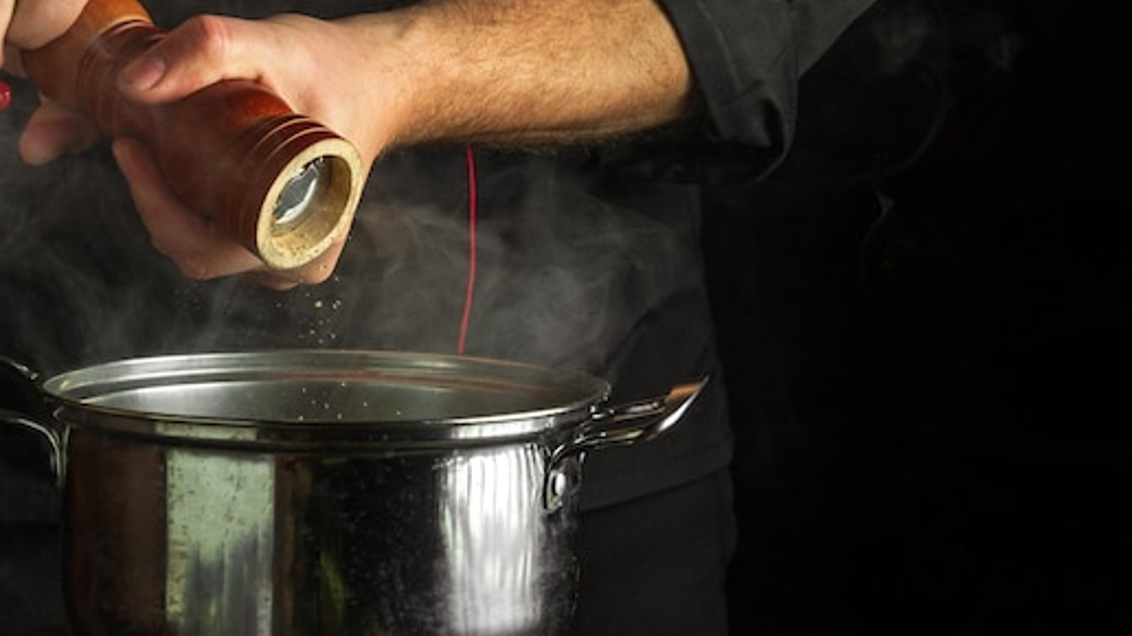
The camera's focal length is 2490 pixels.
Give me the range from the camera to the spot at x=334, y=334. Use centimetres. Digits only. 138.3
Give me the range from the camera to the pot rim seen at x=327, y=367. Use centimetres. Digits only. 114.3
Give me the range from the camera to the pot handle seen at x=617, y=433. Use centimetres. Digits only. 104.6
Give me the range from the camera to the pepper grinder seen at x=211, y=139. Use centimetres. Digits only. 104.9
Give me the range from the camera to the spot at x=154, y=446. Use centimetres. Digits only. 96.3
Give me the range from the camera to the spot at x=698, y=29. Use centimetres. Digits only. 140.1
